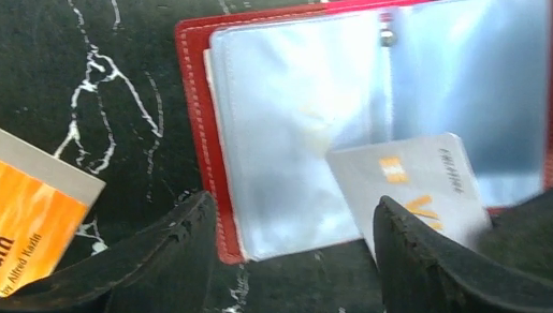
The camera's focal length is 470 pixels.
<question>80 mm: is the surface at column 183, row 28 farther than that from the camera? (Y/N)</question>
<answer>Y.</answer>
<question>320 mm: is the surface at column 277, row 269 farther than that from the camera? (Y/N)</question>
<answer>N.</answer>
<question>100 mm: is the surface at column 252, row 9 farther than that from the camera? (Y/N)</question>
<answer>Y.</answer>
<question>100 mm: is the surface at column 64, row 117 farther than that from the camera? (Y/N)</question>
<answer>Y.</answer>
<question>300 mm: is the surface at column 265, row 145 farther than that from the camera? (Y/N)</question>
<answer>N.</answer>
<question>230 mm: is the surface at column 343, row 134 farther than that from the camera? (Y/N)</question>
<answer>N.</answer>
